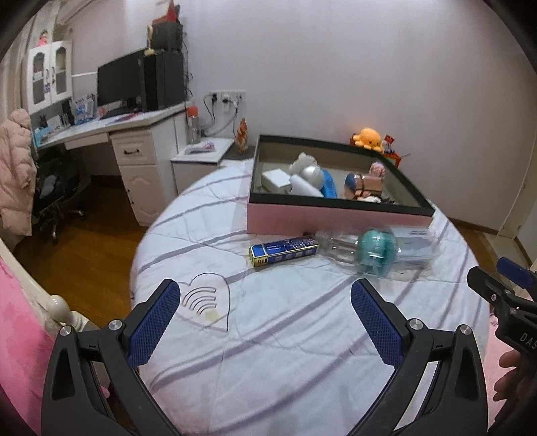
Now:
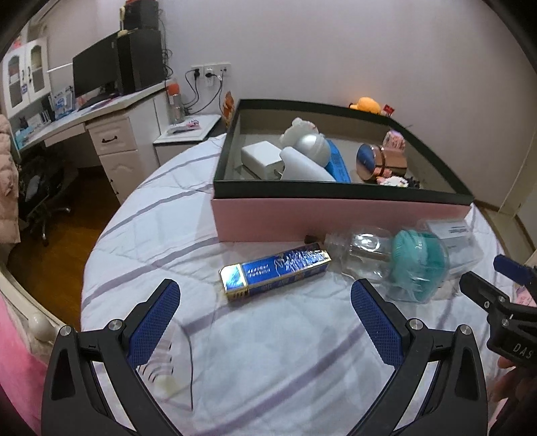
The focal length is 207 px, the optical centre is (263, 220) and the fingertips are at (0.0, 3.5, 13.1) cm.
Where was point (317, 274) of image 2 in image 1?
[309, 255]
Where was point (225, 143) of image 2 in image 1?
[253, 169]
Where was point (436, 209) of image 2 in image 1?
[401, 218]
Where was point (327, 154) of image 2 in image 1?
[322, 180]
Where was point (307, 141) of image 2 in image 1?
[308, 171]
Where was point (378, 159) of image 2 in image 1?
[359, 184]
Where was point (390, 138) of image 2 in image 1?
[373, 168]
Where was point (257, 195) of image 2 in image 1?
[276, 202]
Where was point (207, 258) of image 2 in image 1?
[239, 241]
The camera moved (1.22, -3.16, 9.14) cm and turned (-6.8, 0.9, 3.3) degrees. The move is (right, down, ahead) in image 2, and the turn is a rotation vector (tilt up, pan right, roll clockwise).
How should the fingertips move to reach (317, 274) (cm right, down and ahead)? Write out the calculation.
Match in image 1: (309, 255)
Lens distortion: small
With the camera's turn undone = (309, 255) rotated by (6.8, -0.9, -3.3) degrees = (306, 227)
Shift in y = 227 - 274 = -47 px
Pixels from centre = 227 - 220 = 7 px
Depth = (focal length × move down - pixels from centre × move ahead) / shift = (207 × (-3.16) - 7 × 9.14) / (-47) = (-654.12 - 63.98) / (-47) = -718.1 / (-47) = 15.3 cm
Right of the camera ≈ 4.2 cm
Down from the camera ≈ 4.2 cm
Offset = (right, down, depth) - fingertips = (4.2, 4.2, 15.3) - (0.0, 3.5, 13.1) = (4.2, 0.7, 2.2) cm
Between the fingers? no
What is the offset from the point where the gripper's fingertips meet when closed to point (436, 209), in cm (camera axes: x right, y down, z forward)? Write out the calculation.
Match in image 1: (401, 218)
Lens distortion: too large to triangulate
Depth ≈ 14.6 cm
Right of the camera ≈ 16.6 cm
Down from the camera ≈ -1.1 cm
Offset = (right, down, depth) - fingertips = (16.6, -1.1, 14.6) - (0.0, 3.5, 13.1) = (16.6, -4.6, 1.5) cm
Between the fingers? no
